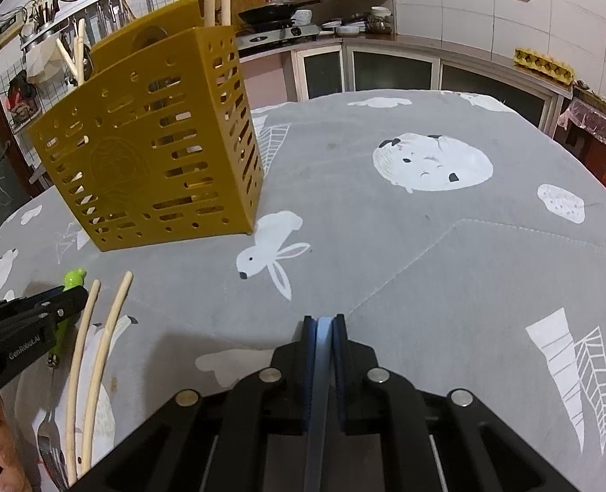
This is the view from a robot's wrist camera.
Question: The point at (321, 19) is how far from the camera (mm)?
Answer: 1385 mm

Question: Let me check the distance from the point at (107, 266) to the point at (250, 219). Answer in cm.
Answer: 12.7 cm

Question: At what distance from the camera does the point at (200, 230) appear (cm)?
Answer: 17.5 cm

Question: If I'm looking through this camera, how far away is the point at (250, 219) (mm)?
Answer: 173 mm

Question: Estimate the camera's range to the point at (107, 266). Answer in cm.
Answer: 17.6 cm

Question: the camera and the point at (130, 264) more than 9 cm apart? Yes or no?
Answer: yes

